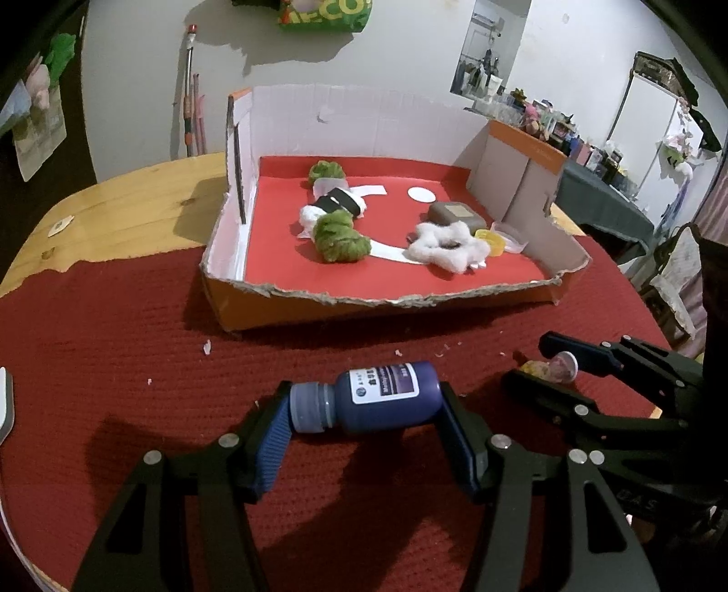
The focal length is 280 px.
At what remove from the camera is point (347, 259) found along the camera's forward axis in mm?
184

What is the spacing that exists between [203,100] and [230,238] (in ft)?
3.839

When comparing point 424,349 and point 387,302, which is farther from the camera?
point 424,349

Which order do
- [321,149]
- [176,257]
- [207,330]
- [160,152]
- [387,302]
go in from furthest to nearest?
[160,152] > [321,149] > [176,257] > [207,330] > [387,302]

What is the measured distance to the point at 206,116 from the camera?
0.804m

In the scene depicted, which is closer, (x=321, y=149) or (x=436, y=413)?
(x=436, y=413)

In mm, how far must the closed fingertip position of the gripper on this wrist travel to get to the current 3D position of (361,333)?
38

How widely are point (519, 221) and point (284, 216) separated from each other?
0.234 meters

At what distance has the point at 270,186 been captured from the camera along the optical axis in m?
0.249

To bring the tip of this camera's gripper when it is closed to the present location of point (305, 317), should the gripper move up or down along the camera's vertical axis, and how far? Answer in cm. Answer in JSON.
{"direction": "up", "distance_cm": 3.4}

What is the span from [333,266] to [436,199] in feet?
0.558

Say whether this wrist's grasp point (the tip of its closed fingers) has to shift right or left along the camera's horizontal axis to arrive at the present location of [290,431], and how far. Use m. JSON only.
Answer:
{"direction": "left", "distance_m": 0.030}

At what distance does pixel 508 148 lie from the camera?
0.781 feet

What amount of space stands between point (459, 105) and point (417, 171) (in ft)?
3.740

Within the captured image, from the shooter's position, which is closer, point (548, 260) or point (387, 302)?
point (387, 302)

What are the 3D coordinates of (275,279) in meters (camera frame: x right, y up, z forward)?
(-0.056, 0.023, 0.169)

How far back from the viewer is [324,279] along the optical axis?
17.4 cm

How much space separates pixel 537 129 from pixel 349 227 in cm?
126.5

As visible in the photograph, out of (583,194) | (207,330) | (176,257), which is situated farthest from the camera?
(583,194)

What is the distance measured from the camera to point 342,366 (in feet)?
0.477

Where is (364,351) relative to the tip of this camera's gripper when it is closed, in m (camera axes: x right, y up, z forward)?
(0.000, 0.015, 0.023)

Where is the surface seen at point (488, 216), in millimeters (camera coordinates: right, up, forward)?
(141, 112, 280)

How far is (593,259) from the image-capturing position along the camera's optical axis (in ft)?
0.973

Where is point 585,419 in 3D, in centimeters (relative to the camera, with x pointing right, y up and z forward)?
(8.9, -4.2, 8.0)

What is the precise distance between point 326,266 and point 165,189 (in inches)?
10.16

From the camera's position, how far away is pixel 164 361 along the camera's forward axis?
0.418 ft

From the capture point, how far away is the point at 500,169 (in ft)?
0.850
